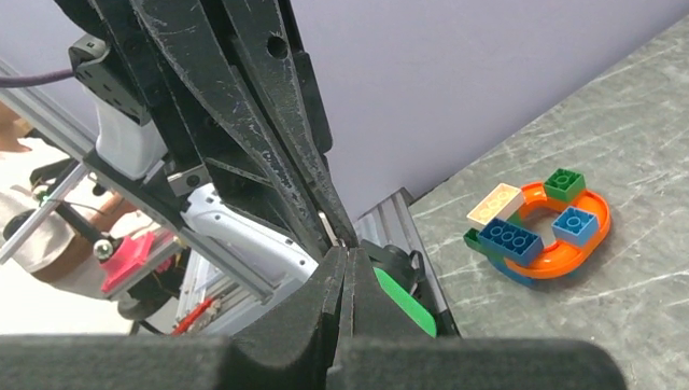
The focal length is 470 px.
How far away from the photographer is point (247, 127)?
165mm

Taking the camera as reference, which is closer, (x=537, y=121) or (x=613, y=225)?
(x=613, y=225)

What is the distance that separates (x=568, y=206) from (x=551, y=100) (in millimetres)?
316

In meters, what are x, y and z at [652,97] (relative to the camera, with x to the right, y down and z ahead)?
(0.396, -0.125, 0.579)

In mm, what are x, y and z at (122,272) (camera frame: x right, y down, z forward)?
(-614, 213, 1313)

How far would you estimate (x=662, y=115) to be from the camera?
549mm

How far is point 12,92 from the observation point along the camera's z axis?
600 mm

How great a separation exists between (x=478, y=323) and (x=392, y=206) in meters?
0.298

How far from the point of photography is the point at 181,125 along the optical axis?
0.204m

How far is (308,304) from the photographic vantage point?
0.095 metres

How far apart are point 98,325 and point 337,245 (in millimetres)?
3157

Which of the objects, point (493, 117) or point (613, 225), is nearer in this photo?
point (613, 225)

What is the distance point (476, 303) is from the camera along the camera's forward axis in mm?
538

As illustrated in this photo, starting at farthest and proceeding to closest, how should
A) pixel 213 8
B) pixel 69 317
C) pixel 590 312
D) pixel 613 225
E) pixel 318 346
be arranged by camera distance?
pixel 69 317 > pixel 613 225 > pixel 590 312 > pixel 213 8 > pixel 318 346

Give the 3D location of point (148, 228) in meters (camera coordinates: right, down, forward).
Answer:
(-0.612, 0.106, 1.484)

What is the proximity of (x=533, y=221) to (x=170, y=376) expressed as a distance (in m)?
0.578

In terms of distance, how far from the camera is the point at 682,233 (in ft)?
1.432

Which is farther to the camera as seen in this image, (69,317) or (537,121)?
(69,317)

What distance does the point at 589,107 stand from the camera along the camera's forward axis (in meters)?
0.641

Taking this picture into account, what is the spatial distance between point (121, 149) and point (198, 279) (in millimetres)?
663

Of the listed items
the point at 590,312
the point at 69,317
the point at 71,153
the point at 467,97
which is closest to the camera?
the point at 590,312

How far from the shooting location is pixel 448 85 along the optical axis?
27.72 inches

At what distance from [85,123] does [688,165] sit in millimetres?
754
